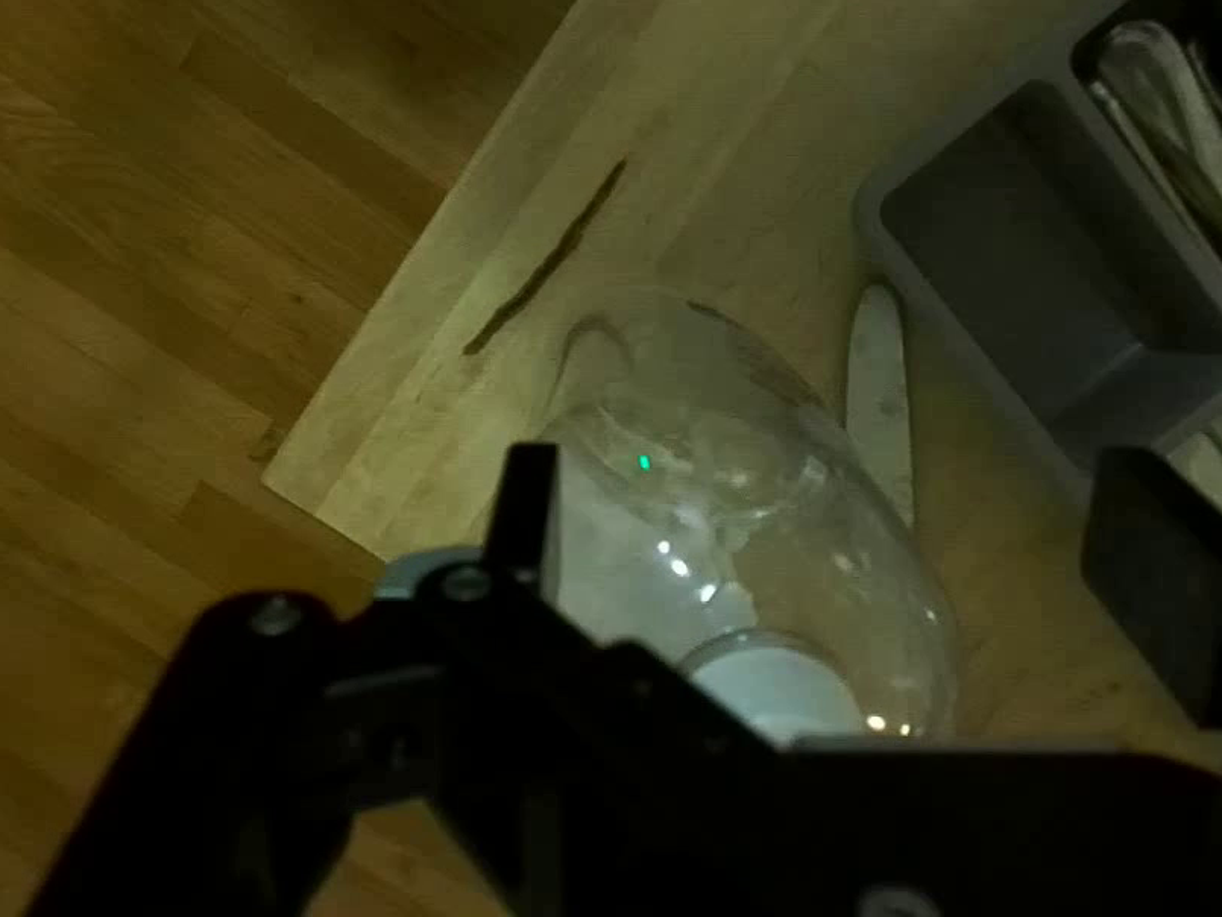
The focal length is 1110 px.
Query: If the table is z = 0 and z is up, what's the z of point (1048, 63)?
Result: 0.044 metres
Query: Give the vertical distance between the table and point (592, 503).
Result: 0.182 metres
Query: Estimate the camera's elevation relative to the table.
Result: 0.364 metres
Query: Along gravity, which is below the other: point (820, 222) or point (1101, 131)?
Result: point (820, 222)
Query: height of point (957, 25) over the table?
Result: 0.000 metres
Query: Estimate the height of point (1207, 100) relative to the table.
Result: 0.030 metres
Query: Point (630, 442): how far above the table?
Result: 0.171 metres
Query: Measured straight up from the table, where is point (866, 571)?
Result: 0.185 metres
